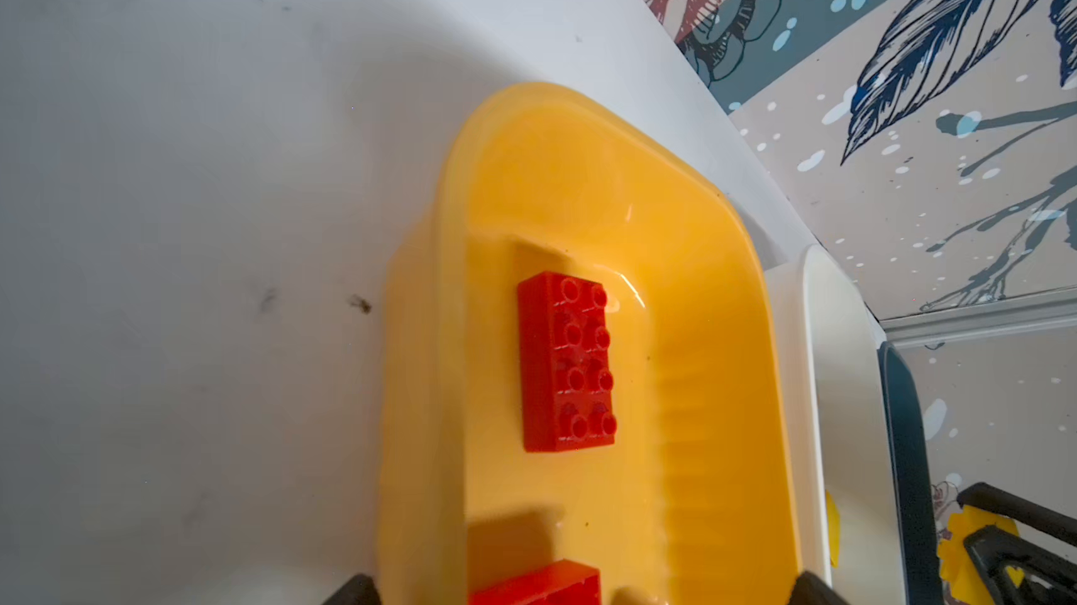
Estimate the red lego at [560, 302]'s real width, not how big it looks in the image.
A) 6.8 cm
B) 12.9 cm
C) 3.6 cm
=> C
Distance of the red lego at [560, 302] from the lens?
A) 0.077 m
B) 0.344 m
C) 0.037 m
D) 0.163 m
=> D
